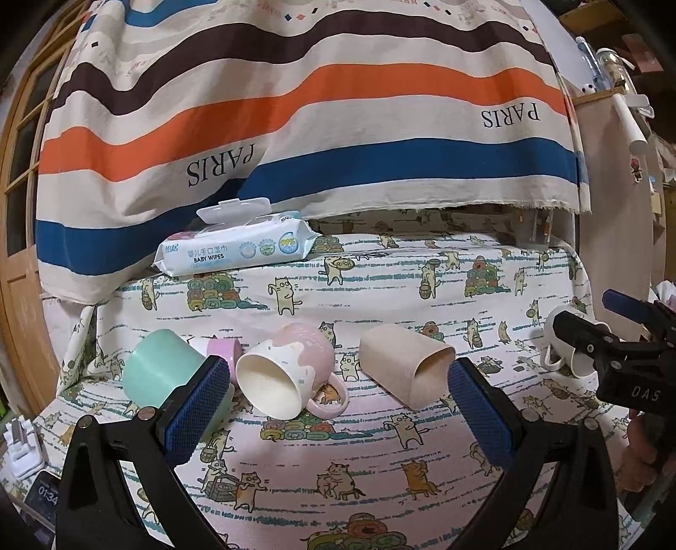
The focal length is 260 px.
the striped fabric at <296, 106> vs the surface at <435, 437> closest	The surface at <435, 437>.
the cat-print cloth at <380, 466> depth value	0.18 metres.
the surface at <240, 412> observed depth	0.25 metres.
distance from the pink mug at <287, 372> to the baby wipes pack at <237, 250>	0.16 metres.
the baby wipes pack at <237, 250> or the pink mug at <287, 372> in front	The pink mug.
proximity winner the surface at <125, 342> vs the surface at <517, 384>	The surface at <517, 384>.
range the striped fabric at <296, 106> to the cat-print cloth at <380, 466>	0.46 metres.
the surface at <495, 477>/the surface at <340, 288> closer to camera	The surface at <495, 477>.
